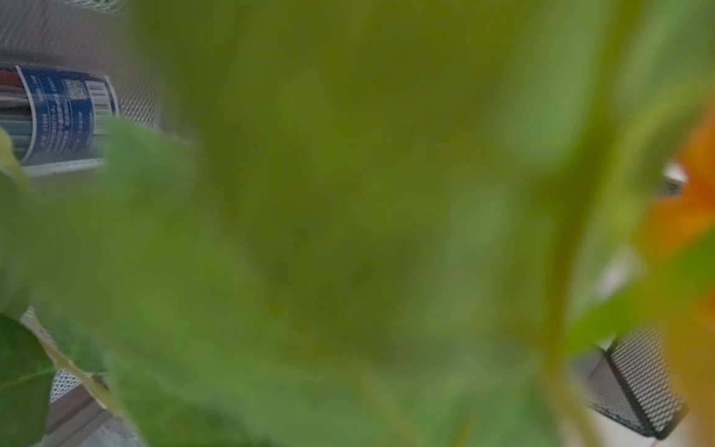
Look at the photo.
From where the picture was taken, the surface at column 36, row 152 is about 23.5cm away.
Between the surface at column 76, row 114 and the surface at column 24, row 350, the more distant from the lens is the surface at column 76, row 114.
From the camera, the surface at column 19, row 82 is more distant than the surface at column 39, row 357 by 13.6cm.
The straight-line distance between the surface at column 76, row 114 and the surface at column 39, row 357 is 22.0cm.
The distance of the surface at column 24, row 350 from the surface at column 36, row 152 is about 20.6cm.
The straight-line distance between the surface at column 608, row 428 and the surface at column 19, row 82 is 54.3cm.
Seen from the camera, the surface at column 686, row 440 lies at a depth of 40.5cm.
